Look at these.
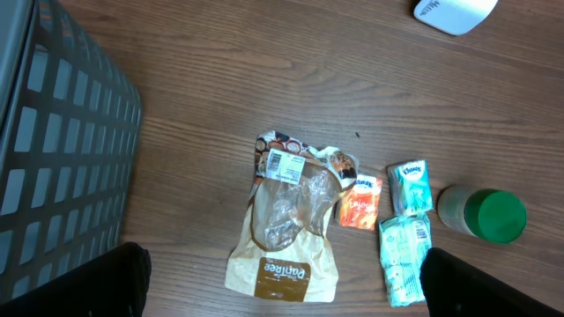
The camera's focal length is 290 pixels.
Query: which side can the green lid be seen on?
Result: right
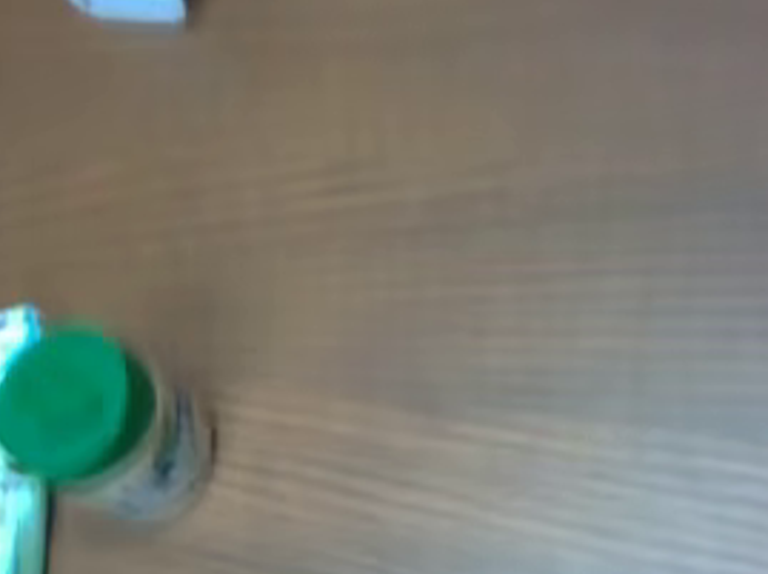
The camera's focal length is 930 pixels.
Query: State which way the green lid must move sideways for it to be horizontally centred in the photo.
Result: right
